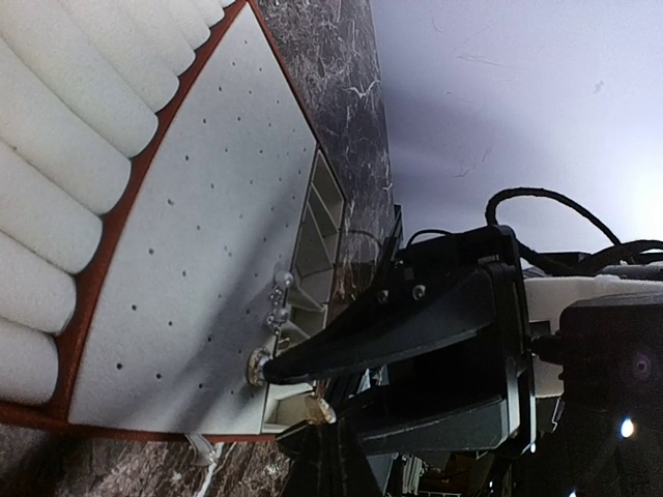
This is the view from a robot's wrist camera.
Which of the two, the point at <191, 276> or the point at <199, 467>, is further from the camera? The point at <199, 467>
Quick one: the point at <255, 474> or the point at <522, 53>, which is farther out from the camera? The point at <522, 53>
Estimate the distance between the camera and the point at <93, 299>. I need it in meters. 0.065 meters
